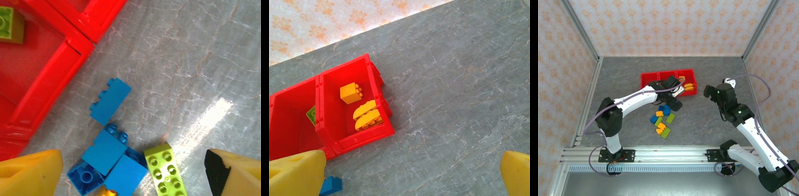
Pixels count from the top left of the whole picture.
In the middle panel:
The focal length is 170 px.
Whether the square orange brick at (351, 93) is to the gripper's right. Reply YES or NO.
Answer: NO.
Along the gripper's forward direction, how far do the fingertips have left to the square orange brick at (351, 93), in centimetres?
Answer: Around 28.9 centimetres.
